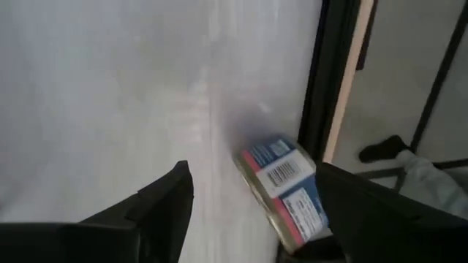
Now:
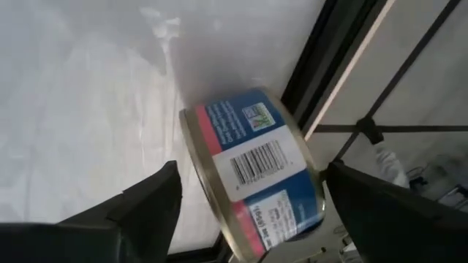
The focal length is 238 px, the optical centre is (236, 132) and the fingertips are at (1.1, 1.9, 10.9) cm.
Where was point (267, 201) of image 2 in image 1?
[293, 196]
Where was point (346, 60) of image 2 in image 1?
[332, 107]
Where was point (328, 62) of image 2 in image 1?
[322, 110]
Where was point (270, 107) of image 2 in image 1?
[286, 143]
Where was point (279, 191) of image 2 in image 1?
[299, 188]
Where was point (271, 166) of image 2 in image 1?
[292, 174]
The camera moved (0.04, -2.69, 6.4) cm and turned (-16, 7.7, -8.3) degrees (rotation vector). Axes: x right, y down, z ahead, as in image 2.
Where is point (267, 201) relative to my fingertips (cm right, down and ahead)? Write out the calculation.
Same point in image 1: (293, 196)
Lens distortion: small
With the camera's turn undone = (293, 196) rotated by (16, -7.7, 8.3) degrees = (254, 132)
Disparity in y = 132 − 201 = -69 px
Pixels from centre = 132 − 132 = 0 px
Depth = (focal length × move down − pixels from centre × move ahead) / disparity = (238 × (-2.69) − 0 × 6.4) / (-69) = (-640.22 − 0) / (-69) = -640.22 / (-69) = 9.3 cm
Right of the camera = (x − centre x) × depth / focal length = (267 − 236) × 9.3 / 238 = 1.2 cm
Down from the camera = (y − centre y) × depth / focal length = (201 − 132) × 9.3 / 238 = 2.7 cm
From the fingertips = (right, down, depth) − fingertips = (1.2, 2.7, 9.3) − (1.1, 1.9, 10.9) = (0.1, 0.8, -1.6) cm
Between the fingers? yes
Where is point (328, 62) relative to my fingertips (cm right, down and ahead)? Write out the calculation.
Same point in image 1: (322, 110)
Lens distortion: small
With the camera's turn undone = (322, 110) rotated by (16, -7.7, 8.3) degrees = (298, 53)
Disparity in x = 298 − 328 = -30 px
Pixels from centre = 298 − 236 = 62 px
Depth = (focal length × move right − pixels from centre × move ahead) / disparity = (238 × 0.04 − 62 × 6.4) / (-30) = (9.52 − 396.8) / (-30) = -387.28 / (-30) = 12.9 cm
Right of the camera = (x − centre x) × depth / focal length = (328 − 236) × 12.9 / 238 = 5.0 cm
Down from the camera = (y − centre y) × depth / focal length = (62 − 132) × 12.9 / 238 = -3.8 cm
From the fingertips = (right, down, depth) − fingertips = (5.0, -3.8, 12.9) − (1.1, 1.9, 10.9) = (3.9, -5.7, 2.0) cm
Between the fingers? no
